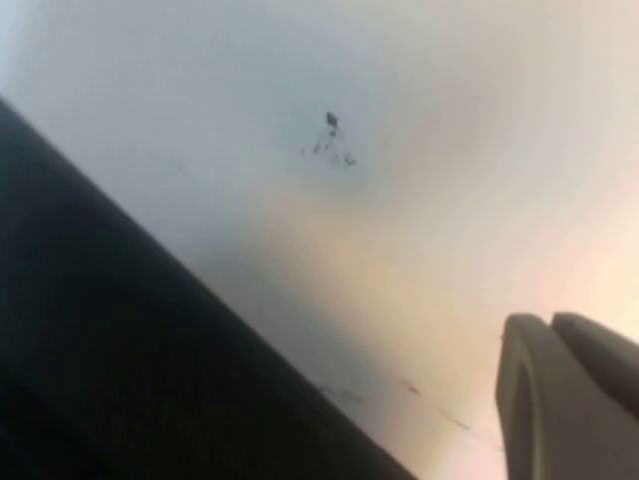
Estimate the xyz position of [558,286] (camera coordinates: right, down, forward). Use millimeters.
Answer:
(73, 10, 184)

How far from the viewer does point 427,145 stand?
0.185 metres

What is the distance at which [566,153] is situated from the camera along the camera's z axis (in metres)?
0.179

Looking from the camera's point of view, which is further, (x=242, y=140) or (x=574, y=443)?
(x=242, y=140)

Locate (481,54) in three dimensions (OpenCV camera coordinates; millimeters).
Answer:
(48, -58, 180)

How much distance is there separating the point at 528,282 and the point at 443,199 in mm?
36

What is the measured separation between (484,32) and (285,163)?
0.071 metres

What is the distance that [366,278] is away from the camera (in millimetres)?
191

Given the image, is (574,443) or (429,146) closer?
(574,443)

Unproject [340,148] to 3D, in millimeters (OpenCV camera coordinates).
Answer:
(7, -33, 189)

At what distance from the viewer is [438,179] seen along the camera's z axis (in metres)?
0.185

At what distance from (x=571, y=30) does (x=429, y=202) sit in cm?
6.3

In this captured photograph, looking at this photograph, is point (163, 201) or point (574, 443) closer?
point (574, 443)

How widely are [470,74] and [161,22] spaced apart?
0.098 meters

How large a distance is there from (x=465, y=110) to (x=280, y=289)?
0.262 feet

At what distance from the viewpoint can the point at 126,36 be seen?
19.5 centimetres

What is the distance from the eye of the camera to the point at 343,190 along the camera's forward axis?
190 mm

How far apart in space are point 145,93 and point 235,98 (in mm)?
30

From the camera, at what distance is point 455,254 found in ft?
0.612

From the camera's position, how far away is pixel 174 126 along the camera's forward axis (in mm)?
197

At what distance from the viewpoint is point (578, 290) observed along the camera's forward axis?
18.3cm
